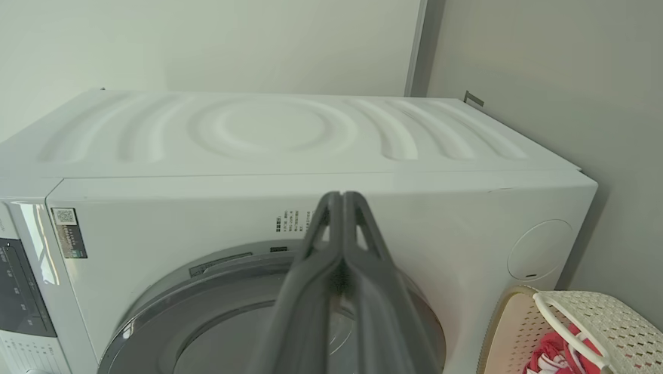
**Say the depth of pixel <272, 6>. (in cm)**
83.1 cm

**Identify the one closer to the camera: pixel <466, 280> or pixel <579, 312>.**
pixel <579, 312>

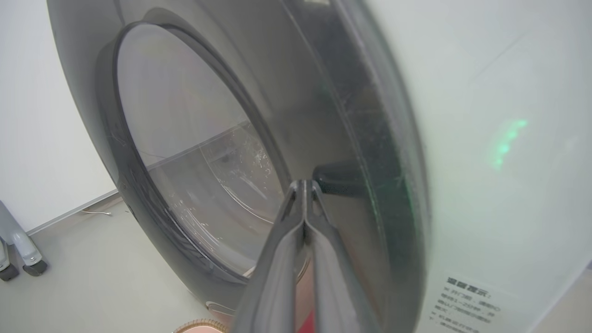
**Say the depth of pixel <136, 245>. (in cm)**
77.5 cm

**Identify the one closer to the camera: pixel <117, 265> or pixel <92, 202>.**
pixel <117, 265>

